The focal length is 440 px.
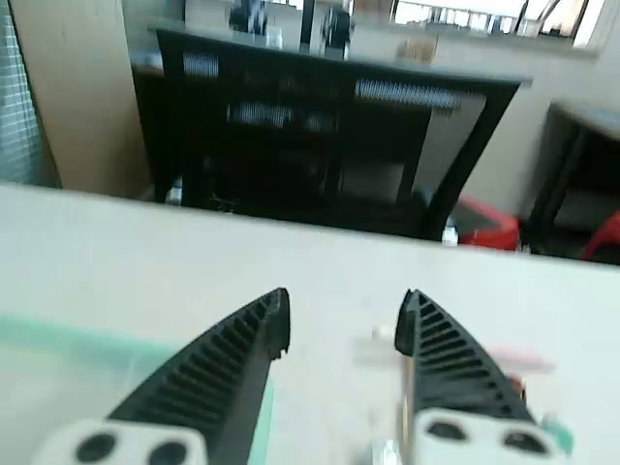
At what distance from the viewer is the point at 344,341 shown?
1.008 feet

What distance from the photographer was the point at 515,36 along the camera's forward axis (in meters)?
2.07

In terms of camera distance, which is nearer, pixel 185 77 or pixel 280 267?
pixel 280 267

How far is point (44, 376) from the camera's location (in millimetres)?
252

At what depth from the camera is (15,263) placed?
0.33 m

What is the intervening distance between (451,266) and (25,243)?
36.7 centimetres

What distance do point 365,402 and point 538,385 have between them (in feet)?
0.44

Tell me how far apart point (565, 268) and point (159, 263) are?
396 millimetres

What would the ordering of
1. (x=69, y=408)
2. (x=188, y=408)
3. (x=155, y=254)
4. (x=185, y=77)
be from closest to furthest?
1. (x=188, y=408)
2. (x=69, y=408)
3. (x=155, y=254)
4. (x=185, y=77)

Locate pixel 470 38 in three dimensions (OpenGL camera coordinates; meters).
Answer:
(0.695, 0.913, -2.059)

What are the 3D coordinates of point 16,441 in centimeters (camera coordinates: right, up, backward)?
(-15.3, -10.4, -21.7)

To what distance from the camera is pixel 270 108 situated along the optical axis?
623 mm

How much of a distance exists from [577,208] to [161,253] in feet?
7.70

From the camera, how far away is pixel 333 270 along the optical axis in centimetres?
37.9

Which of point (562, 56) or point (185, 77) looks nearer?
point (185, 77)

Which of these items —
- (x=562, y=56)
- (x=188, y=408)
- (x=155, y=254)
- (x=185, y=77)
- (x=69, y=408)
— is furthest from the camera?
(x=562, y=56)

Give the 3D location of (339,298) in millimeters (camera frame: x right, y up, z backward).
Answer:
(14, -53, -348)

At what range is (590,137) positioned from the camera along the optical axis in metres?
2.05

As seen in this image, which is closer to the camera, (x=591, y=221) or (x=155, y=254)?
(x=155, y=254)

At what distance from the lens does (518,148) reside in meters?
2.30

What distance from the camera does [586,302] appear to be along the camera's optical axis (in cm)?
41.3

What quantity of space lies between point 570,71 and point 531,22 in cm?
30.4

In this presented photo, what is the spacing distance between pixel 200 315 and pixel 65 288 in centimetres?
9.9
